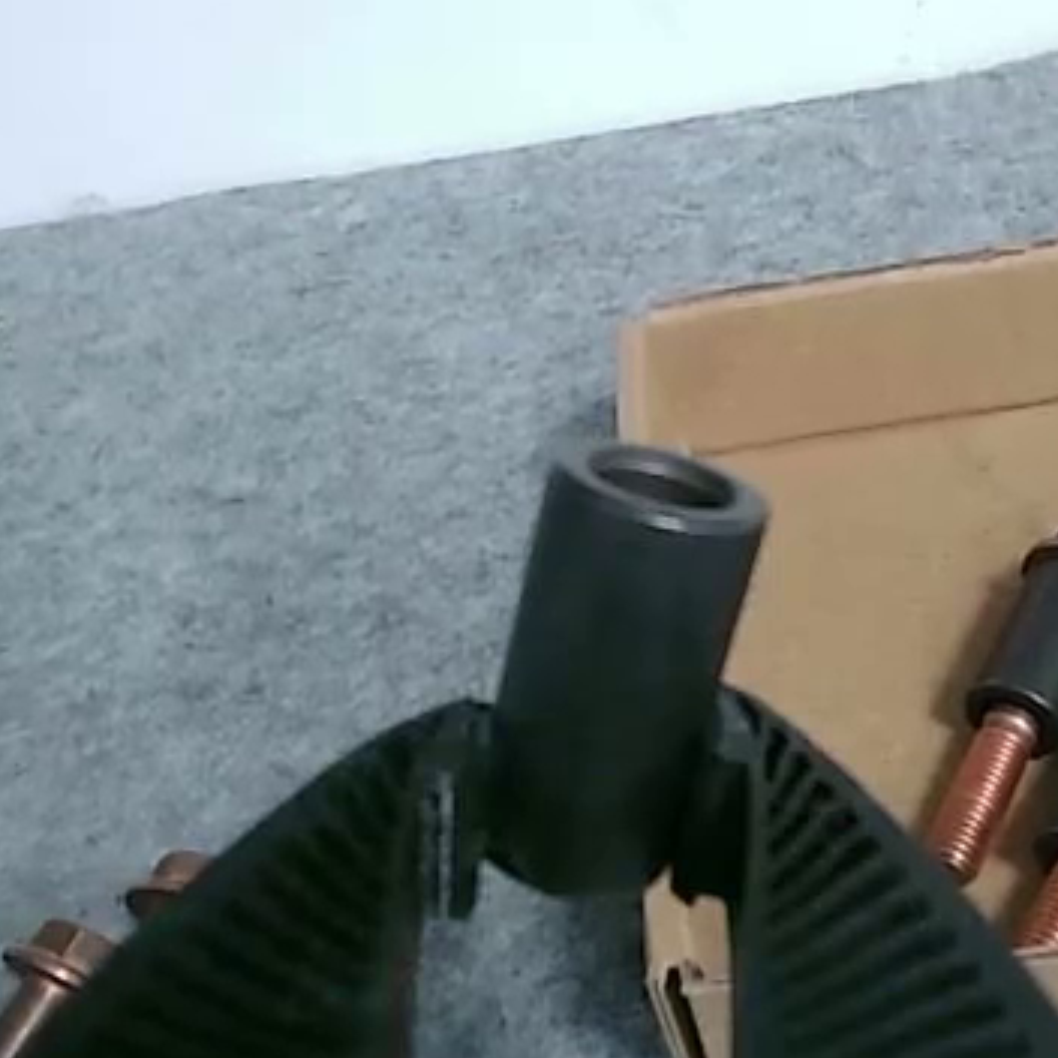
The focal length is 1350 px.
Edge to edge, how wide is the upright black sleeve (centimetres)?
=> 1.9cm
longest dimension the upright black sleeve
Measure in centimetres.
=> 4.1cm
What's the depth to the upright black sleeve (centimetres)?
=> 11.3cm
